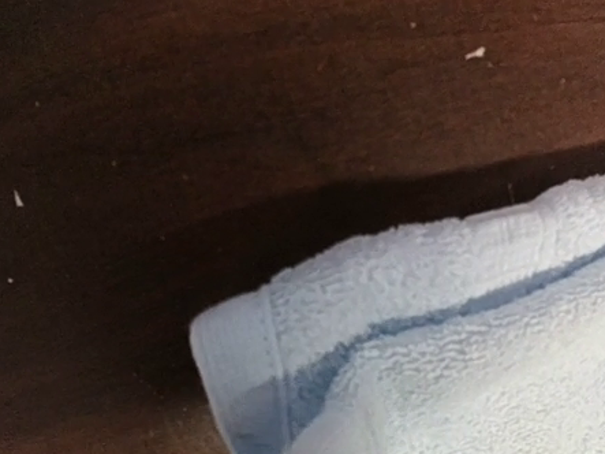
Q: From where this photo was taken, how far away is point [400, 194]? No need to be exact.
A: 11 centimeters
Q: How much is the distance from point [392, 194] to point [0, 2]? No need to be exact.
A: 12 centimeters
Q: Depth to point [314, 275], please. No need to be exact.
A: 11 centimeters
